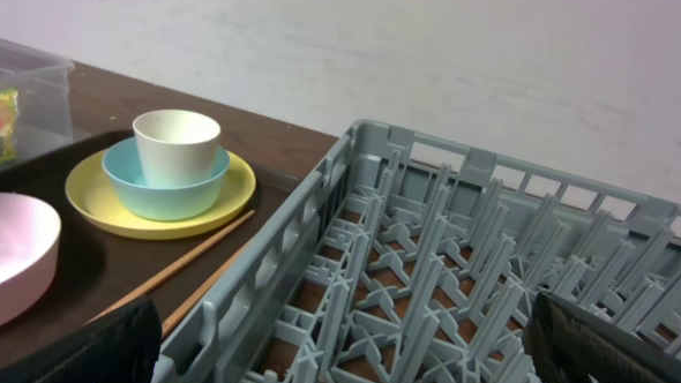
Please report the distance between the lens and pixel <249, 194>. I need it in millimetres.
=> Looks like 415 mm.
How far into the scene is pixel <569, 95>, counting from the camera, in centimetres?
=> 50.4 cm, roughly.
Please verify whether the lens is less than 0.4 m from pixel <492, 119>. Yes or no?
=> No.
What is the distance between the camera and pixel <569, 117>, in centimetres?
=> The depth is 51.6 cm.
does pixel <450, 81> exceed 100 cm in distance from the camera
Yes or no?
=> No.
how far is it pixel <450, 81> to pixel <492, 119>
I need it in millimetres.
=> Roughly 83 mm.
